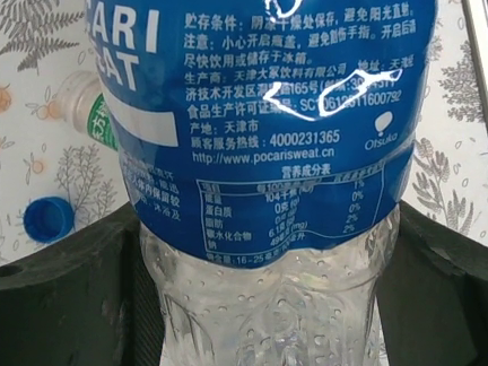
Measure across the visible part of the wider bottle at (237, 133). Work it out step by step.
Physical size ≈ 5.1 cm
Edge pixels: (115, 133), (412, 133)
Apparent size = 412 − 115 = 297 px
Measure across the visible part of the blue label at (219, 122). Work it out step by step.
Physical size ≈ 5.1 cm
Edge pixels: (113, 124), (414, 121)
Apparent size = √((414 − 113)² + (124 − 121)²) = 301 px
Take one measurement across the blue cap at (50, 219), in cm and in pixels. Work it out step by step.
Physical size ≈ 3.3 cm
Edge pixels: (24, 219), (73, 219)
Apparent size = 73 − 24 = 49 px
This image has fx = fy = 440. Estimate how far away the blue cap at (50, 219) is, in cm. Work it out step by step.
Depth = focal length × physical size ÷ apparent size = 440 × 3.3 ÷ 49 = 29.6 cm
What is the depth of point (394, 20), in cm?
6.5
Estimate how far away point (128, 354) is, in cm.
9.6
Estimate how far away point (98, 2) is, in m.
0.07
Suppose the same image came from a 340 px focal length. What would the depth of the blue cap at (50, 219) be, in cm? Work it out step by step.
Depth = focal length × physical size ÷ apparent size = 340 × 3.3 ÷ 49 = 22.9 cm
